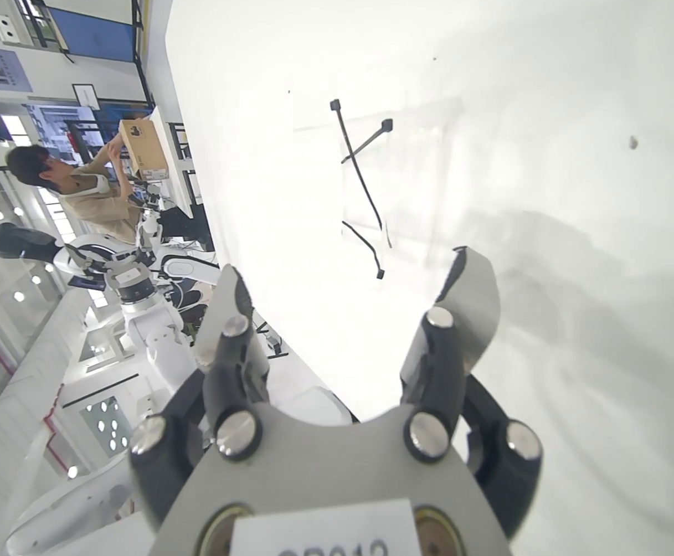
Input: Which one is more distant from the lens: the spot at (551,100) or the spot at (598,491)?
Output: The spot at (598,491)
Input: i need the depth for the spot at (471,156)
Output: 116 millimetres
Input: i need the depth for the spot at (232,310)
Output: 100 millimetres
